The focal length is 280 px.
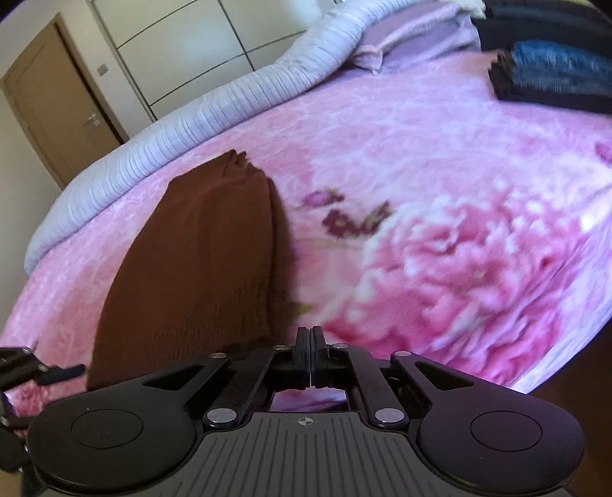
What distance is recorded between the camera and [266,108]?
772 millimetres

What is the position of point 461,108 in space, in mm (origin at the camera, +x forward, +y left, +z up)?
(378, -258, 265)

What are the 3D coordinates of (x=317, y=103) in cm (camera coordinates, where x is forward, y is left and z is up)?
(66.0, -2.2, 42.3)

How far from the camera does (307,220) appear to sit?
0.938ft

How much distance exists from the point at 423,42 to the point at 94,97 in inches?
88.10

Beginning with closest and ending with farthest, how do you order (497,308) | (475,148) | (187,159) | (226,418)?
(226,418), (497,308), (475,148), (187,159)

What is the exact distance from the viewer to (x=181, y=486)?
34 mm

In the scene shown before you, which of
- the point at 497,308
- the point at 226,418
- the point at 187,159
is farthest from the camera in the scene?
the point at 187,159

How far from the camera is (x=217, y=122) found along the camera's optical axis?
2.496 ft

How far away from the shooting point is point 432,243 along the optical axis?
0.687 feet

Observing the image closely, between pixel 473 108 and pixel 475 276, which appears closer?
pixel 475 276

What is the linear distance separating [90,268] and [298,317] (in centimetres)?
62.5

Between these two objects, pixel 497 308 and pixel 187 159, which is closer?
pixel 497 308

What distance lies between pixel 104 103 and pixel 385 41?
2.052 metres

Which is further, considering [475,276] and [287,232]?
[287,232]

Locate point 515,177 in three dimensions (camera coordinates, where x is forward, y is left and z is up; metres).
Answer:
(0.220, -0.205, 0.087)

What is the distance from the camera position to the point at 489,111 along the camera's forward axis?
33.9cm

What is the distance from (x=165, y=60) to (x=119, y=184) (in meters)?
1.463

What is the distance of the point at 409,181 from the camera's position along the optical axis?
275mm

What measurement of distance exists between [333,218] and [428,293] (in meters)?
0.122

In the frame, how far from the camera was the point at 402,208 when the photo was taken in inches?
9.74

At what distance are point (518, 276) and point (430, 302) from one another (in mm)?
74

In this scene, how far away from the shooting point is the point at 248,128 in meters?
0.714
